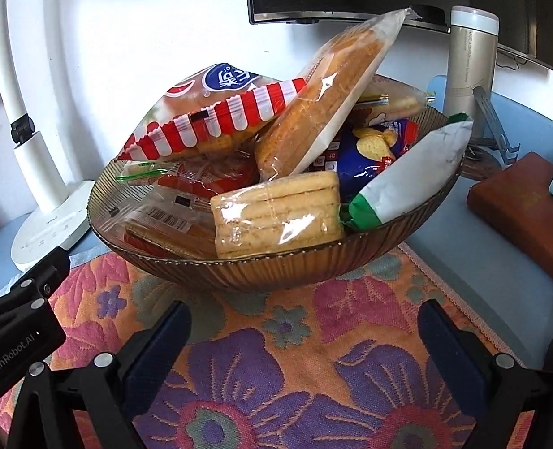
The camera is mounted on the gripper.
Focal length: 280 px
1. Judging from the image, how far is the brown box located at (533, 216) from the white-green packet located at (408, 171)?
Roughly 7.4 inches.
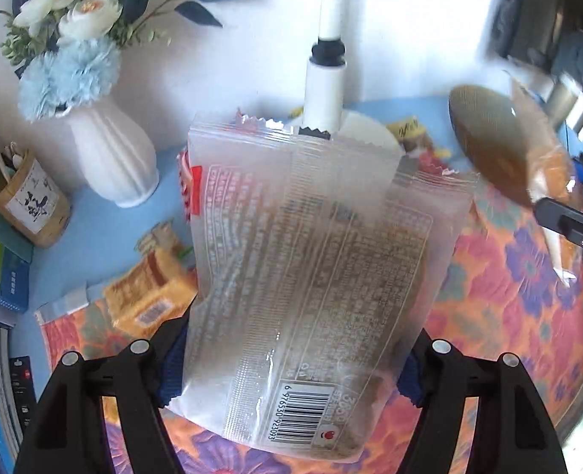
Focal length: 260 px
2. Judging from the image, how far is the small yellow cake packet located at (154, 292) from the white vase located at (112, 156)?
Roughly 6.3 inches.
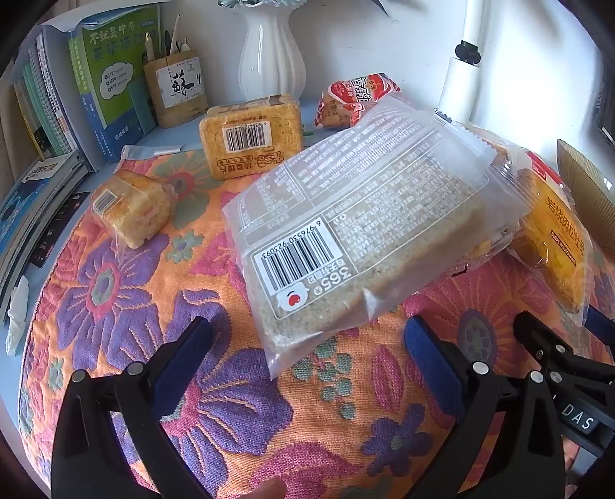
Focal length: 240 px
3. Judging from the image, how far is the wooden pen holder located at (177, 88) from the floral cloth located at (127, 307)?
Roughly 12.9 inches.
